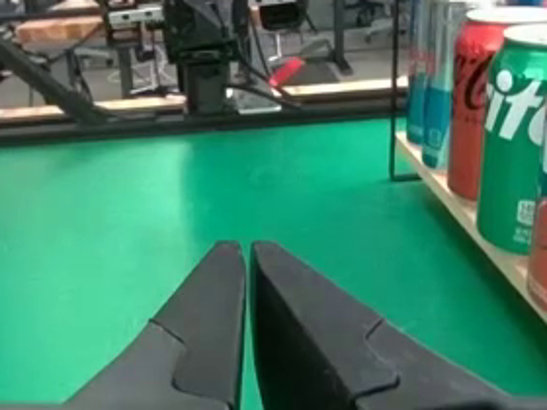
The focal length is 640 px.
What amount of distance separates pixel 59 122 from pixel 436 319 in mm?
566

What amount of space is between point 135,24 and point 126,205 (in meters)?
0.177

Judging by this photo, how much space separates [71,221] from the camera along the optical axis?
23.31 inches

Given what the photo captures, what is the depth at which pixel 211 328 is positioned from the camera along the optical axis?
0.074 metres

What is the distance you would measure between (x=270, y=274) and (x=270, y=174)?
0.578 meters

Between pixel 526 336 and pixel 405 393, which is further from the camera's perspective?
pixel 526 336

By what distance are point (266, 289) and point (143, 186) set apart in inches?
22.94

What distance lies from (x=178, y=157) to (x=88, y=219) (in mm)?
164

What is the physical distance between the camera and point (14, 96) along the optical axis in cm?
87.0

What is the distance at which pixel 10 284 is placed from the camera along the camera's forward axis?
0.495 metres

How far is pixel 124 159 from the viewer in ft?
2.395

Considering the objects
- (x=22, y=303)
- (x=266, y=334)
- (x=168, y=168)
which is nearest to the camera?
(x=266, y=334)

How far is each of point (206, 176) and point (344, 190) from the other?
147mm

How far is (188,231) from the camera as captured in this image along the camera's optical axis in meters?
0.563

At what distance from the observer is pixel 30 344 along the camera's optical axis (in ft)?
1.393

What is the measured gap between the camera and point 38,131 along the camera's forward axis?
0.794 metres

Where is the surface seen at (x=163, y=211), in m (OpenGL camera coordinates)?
(-0.107, -0.006, -0.602)

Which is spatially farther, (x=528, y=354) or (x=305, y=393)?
(x=528, y=354)

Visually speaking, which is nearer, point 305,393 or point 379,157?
point 305,393

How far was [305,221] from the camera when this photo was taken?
57.6cm

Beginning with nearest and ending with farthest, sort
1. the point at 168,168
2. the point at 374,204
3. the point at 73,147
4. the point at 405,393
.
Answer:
the point at 405,393 → the point at 374,204 → the point at 168,168 → the point at 73,147

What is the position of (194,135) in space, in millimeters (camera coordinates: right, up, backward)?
(-102, 88, -797)

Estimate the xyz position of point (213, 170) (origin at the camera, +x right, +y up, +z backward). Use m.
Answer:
(-0.067, 0.038, -0.687)
